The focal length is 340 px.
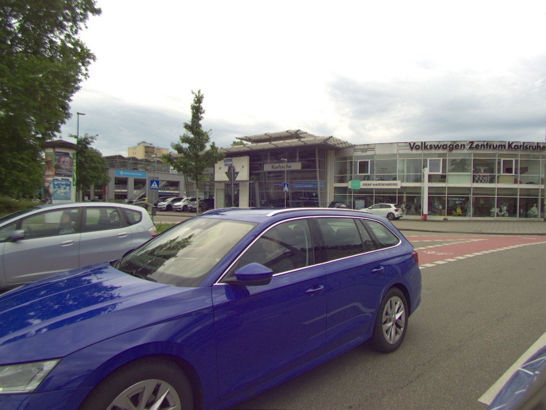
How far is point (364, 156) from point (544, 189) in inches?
645

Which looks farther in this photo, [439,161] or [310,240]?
[439,161]

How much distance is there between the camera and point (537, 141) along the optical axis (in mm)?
32751

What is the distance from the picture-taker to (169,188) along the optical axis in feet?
257

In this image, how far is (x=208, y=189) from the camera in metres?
52.0

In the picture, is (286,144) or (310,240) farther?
(286,144)

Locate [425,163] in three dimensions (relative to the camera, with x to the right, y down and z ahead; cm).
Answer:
(1661, -435, 3783)

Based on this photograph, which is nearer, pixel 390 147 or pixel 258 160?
pixel 390 147

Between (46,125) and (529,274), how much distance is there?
91.7 ft

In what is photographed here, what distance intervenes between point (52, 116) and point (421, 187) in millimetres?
32846

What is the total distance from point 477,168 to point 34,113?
36209mm

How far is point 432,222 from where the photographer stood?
28.3 m

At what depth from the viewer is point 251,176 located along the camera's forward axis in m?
42.7

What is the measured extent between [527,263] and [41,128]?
1098 inches

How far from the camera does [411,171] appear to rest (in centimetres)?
3450

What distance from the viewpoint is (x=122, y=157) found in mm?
67604

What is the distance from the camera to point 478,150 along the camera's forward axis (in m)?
32.4

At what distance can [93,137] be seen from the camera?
23.5 metres

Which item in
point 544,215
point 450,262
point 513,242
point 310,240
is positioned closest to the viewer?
point 310,240

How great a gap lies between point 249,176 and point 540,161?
30377 mm

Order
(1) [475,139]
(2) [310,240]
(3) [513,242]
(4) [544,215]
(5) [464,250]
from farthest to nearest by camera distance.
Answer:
(4) [544,215] → (1) [475,139] → (3) [513,242] → (5) [464,250] → (2) [310,240]

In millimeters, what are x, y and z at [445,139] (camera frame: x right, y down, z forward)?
(16207, -5960, 32659)

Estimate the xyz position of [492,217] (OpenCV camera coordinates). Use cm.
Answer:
(2034, 114, 3251)
